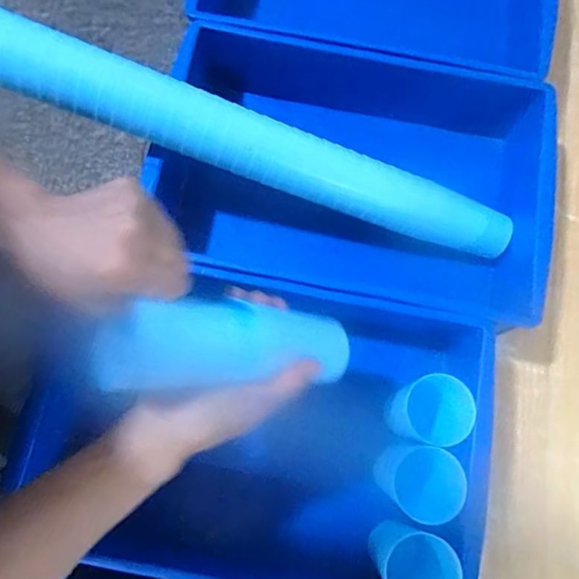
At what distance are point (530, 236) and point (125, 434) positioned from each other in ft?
1.498

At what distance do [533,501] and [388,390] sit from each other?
0.655 feet

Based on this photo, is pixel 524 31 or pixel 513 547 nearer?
pixel 513 547

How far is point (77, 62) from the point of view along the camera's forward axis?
1.475 ft

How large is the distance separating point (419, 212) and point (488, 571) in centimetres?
37.6

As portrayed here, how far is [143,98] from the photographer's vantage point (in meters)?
0.462

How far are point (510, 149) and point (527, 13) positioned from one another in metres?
0.249

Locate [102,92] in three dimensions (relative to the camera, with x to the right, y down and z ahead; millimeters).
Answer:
(-167, -177, 456)

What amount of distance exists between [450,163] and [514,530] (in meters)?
0.420

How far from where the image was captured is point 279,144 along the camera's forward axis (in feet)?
1.628

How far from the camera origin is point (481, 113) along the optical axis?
0.596 metres

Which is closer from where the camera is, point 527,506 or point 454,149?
point 527,506

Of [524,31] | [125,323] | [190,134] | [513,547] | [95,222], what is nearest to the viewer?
[95,222]

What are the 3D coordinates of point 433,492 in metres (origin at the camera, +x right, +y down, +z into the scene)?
(0.136, 0.193, 0.479)

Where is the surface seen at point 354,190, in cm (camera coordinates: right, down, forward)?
(6.6, -10.2, 52.4)

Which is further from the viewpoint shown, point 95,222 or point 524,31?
point 524,31

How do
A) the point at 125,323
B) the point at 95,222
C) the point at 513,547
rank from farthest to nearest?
the point at 513,547 → the point at 125,323 → the point at 95,222

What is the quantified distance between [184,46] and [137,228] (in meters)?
0.378

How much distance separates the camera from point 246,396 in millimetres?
351

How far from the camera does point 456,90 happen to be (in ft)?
1.871

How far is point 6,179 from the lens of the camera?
317 mm

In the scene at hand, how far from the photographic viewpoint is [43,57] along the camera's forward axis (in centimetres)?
44.3

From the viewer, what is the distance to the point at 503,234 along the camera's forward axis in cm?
55.6
